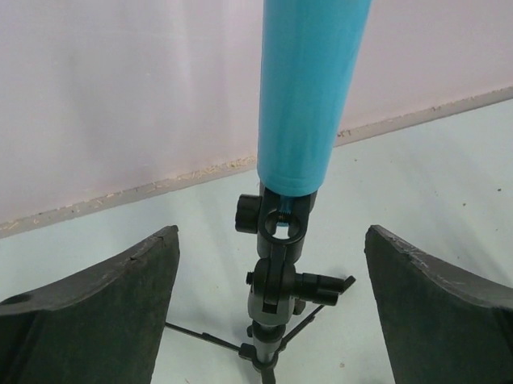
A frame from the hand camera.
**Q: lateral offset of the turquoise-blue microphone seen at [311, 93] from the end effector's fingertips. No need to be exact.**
13 mm right.

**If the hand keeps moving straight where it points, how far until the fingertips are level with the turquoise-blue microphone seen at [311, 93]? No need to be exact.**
Looks like 14 mm.

